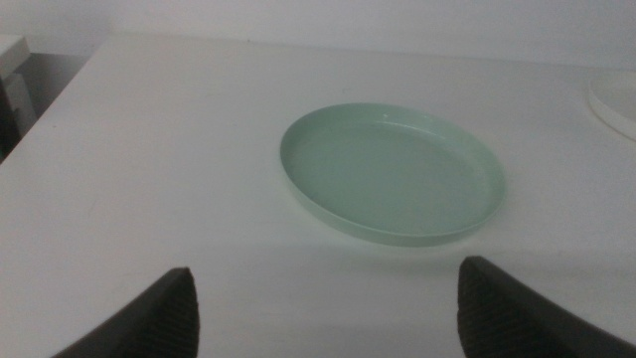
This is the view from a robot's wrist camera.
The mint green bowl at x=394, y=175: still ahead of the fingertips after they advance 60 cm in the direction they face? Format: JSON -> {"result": false}
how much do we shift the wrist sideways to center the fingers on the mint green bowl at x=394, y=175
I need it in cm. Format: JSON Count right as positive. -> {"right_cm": 6}
